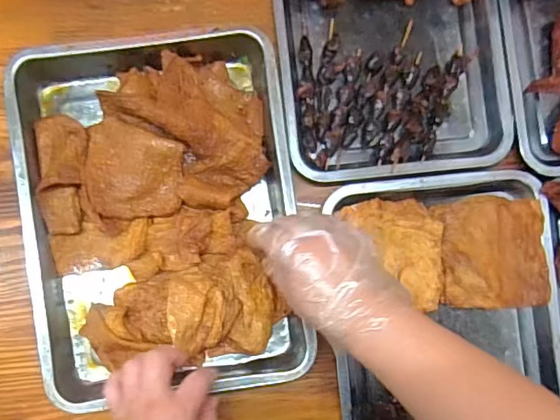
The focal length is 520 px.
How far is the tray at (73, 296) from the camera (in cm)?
57.7
